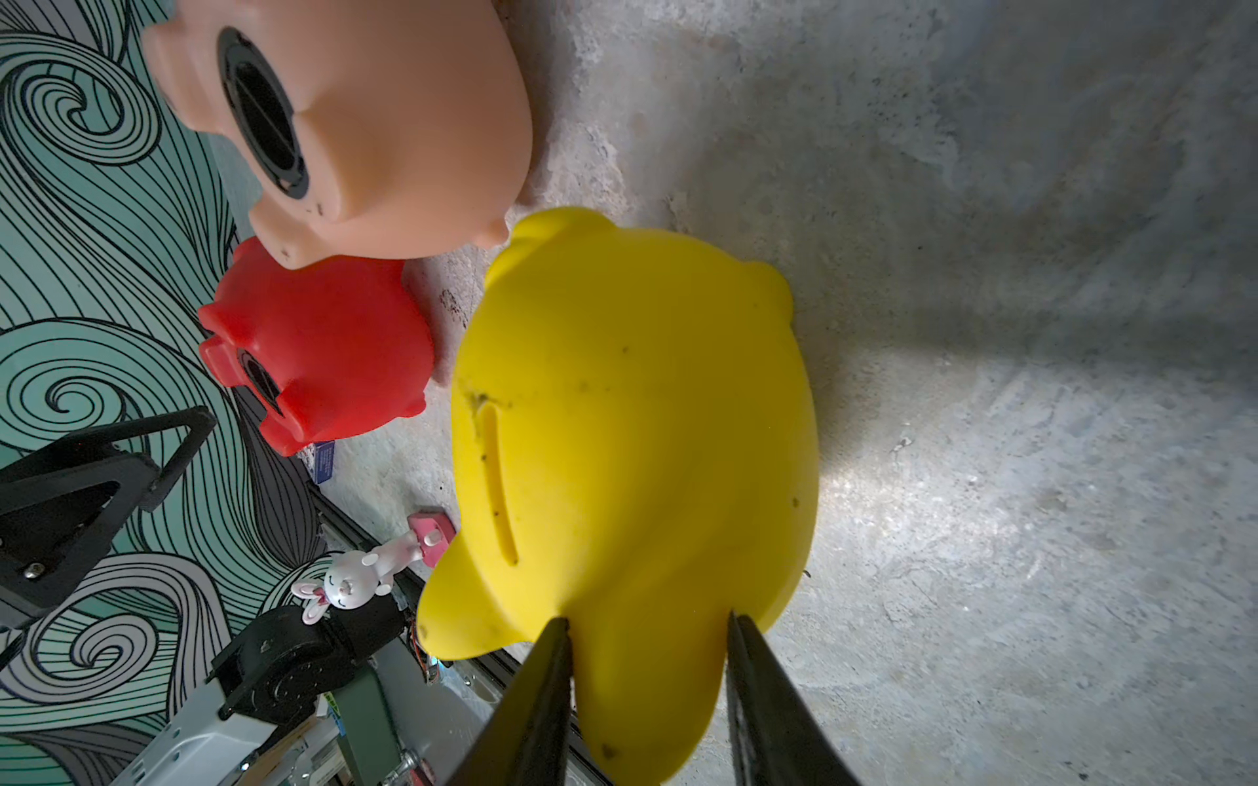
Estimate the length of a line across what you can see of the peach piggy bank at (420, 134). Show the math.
Real size ≈ 11.1 cm
Endpoints: (219, 134), (531, 134)
Size in the image = 531 - 219 = 312 px
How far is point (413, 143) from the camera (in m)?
0.136
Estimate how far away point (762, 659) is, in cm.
7.9
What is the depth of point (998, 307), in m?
0.115
